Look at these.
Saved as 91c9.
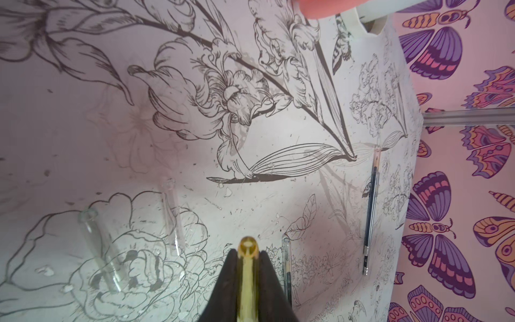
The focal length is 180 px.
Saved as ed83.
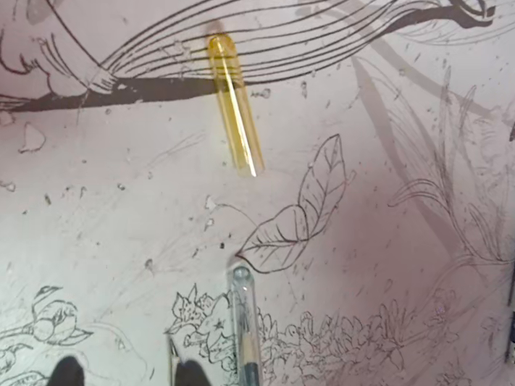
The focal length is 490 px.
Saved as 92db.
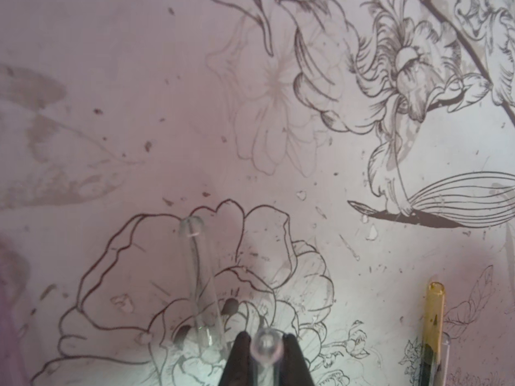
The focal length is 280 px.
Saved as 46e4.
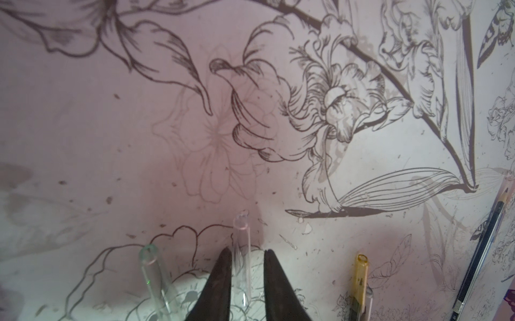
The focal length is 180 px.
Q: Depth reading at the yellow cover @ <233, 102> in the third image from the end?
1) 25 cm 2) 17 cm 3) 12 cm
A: 2)
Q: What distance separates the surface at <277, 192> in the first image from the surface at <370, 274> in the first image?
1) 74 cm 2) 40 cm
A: 2)
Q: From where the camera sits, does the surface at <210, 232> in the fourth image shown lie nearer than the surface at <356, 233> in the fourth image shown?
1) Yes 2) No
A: 1)
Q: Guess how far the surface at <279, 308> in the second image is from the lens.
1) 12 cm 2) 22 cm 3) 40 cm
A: 2)
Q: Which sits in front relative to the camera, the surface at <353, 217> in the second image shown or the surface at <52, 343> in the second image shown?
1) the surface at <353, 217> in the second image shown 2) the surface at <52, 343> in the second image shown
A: 2)
